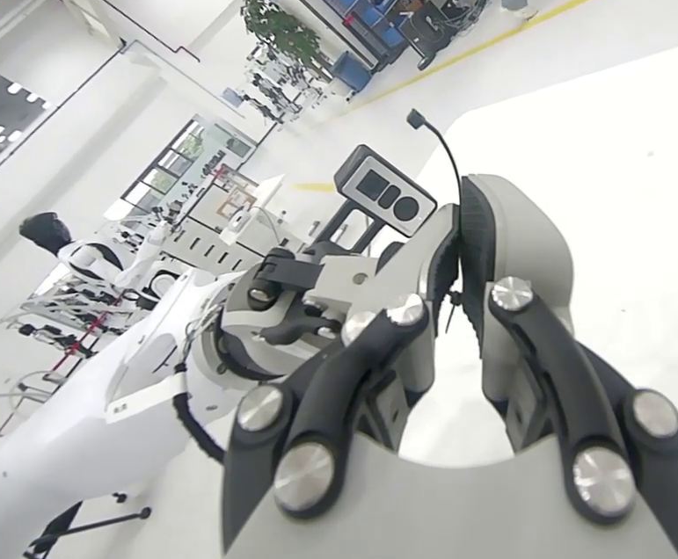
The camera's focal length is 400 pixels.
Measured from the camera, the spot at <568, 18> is 187 centimetres away.
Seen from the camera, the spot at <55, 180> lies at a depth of 599 centimetres.
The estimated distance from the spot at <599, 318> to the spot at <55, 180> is 685 centimetres.
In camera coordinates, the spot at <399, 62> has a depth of 442 centimetres.
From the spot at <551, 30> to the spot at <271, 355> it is 269 centimetres.
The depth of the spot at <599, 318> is 32 centimetres.
